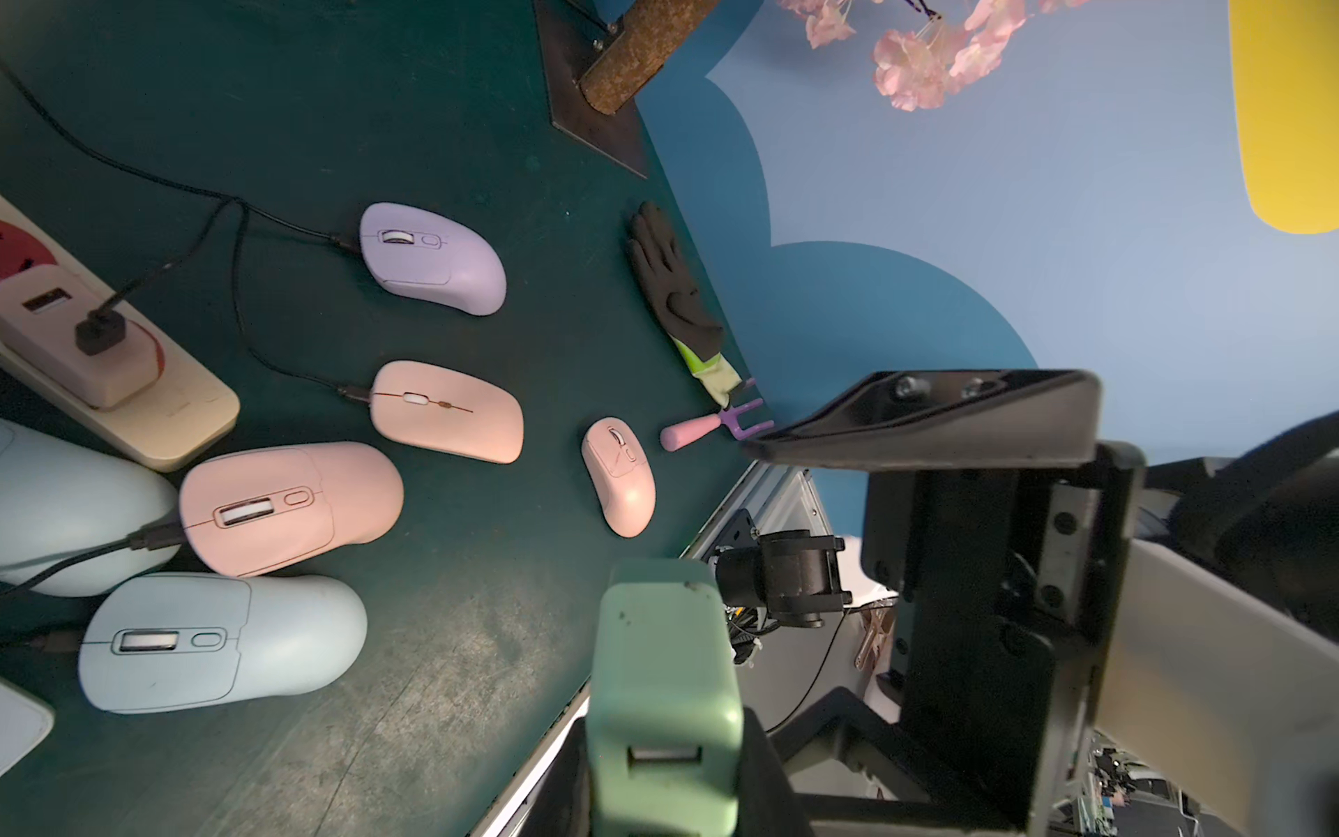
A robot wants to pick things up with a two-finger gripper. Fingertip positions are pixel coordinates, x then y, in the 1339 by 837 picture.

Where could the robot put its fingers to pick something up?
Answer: [[584, 489], [619, 414]]

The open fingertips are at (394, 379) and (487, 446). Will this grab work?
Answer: No

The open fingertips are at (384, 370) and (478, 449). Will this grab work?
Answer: No

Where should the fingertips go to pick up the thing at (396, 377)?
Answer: [[436, 469], [451, 363]]

